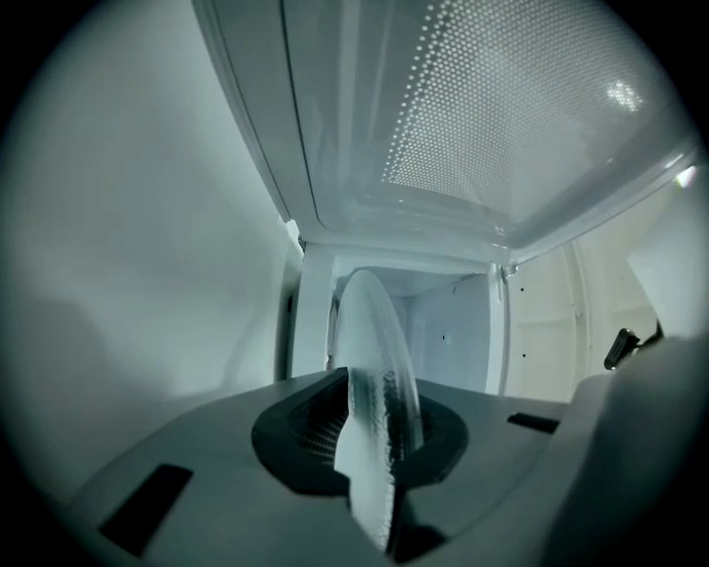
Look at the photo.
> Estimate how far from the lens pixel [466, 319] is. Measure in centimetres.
20.0
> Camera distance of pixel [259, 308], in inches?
4.6
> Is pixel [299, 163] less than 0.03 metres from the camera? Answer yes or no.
No.
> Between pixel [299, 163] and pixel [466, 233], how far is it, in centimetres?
12.3
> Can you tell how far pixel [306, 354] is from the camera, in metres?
0.134
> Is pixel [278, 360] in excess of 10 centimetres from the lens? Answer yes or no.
Yes.
